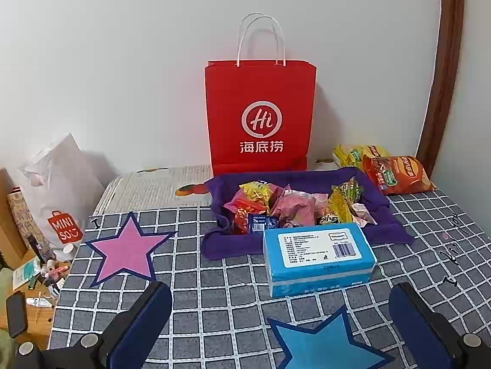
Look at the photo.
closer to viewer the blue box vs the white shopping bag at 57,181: blue box
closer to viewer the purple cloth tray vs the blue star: blue star
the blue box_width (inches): 3.8
